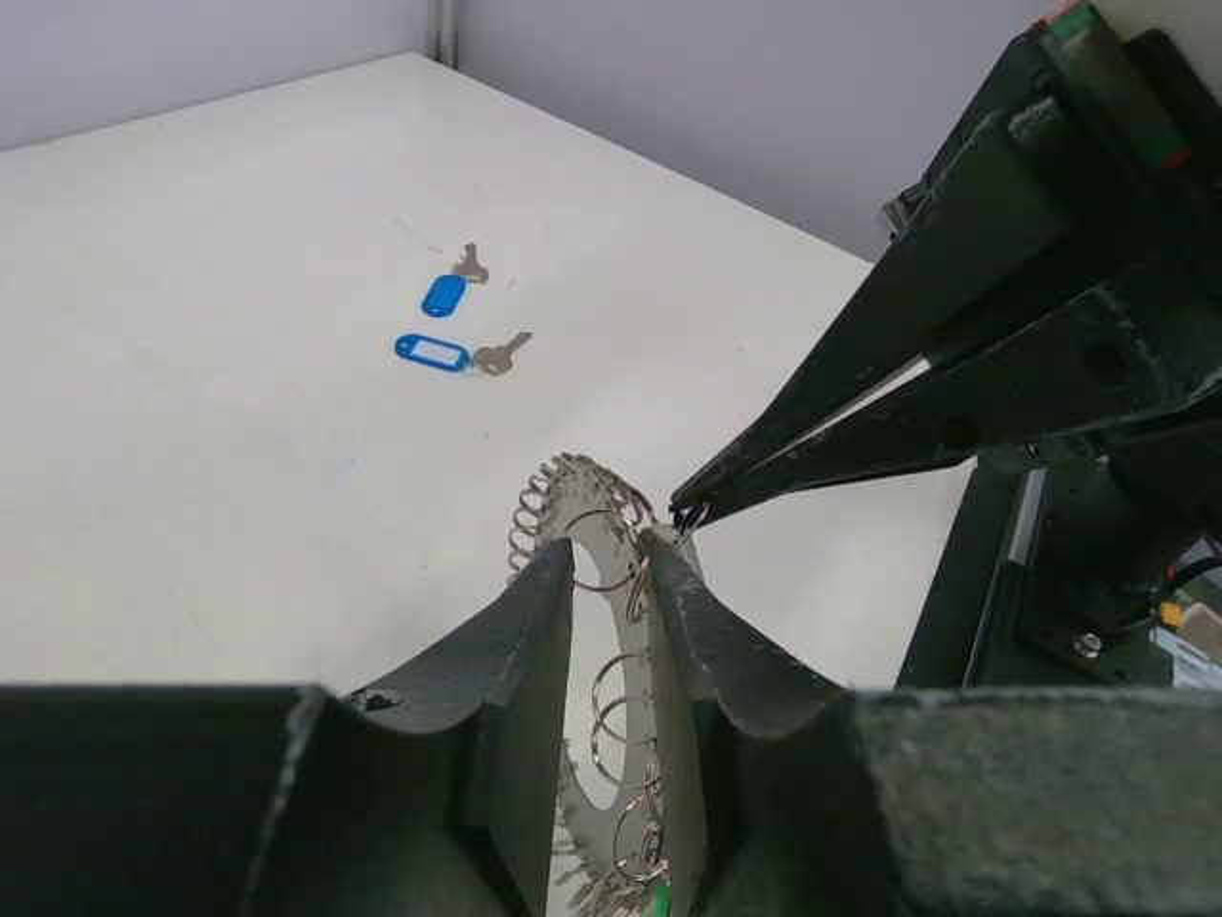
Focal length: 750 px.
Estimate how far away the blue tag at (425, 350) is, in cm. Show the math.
Actual size ≈ 4.7 cm
Edge pixels: (396, 342), (468, 362)
Size in the image = sqrt((468 - 396)^2 + (362 - 342)^2) = 75 px
Depth = focal length * actual size / size in the image = 750 * 4.7 / 75 = 47.0 cm
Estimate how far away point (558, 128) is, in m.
0.755
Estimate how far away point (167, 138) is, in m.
0.593
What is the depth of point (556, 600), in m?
0.113
